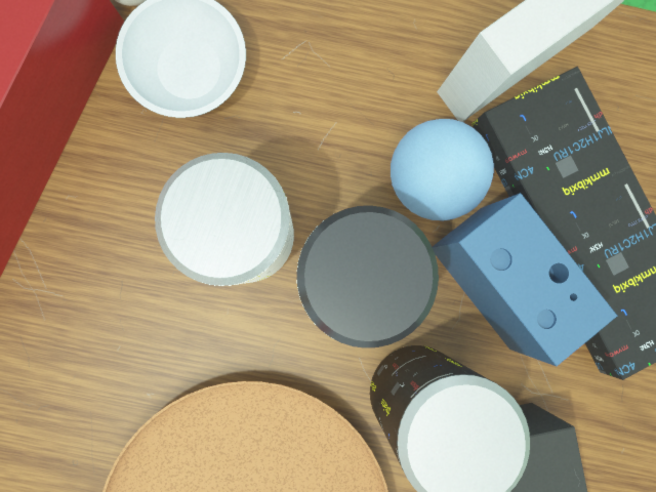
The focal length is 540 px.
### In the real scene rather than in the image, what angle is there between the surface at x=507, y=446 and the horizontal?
0°

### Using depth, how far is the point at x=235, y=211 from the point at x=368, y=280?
3.0 inches

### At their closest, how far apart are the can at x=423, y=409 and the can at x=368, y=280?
0.9 inches

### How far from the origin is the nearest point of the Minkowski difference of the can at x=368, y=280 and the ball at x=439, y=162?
0.8 inches

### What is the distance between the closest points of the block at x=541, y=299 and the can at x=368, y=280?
0.9 inches

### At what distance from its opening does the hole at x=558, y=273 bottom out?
0.8 inches

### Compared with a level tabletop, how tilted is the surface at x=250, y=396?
28°

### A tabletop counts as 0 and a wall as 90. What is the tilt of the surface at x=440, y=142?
24°

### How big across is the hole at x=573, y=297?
0.2 inches

